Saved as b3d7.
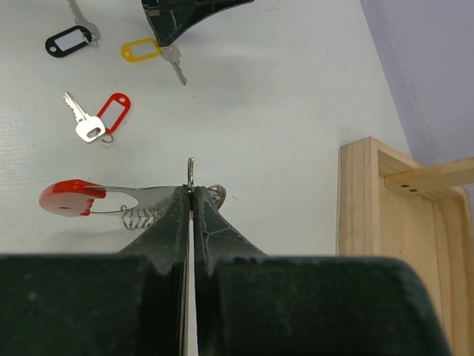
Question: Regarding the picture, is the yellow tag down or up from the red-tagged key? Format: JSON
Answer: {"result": "up"}

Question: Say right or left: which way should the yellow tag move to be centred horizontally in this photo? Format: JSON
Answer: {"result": "right"}

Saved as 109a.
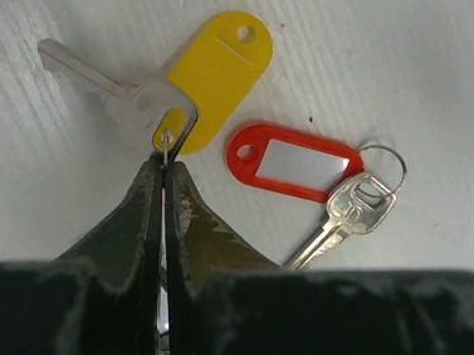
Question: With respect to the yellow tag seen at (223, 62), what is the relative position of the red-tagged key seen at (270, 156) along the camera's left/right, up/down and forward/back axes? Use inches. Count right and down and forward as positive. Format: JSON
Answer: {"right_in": 0.7, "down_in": 1.2, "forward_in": 0.4}

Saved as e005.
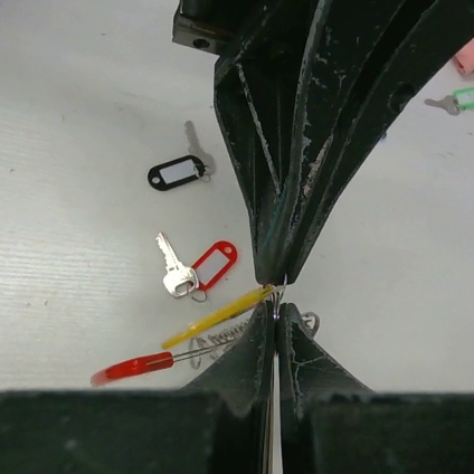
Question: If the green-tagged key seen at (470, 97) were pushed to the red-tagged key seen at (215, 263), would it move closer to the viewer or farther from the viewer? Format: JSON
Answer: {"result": "closer"}

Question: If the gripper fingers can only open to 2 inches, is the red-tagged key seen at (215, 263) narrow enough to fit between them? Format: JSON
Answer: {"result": true}

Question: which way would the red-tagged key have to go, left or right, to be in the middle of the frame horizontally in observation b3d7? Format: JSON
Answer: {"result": "right"}

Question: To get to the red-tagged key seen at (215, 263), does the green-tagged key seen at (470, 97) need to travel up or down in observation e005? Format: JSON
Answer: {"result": "down"}

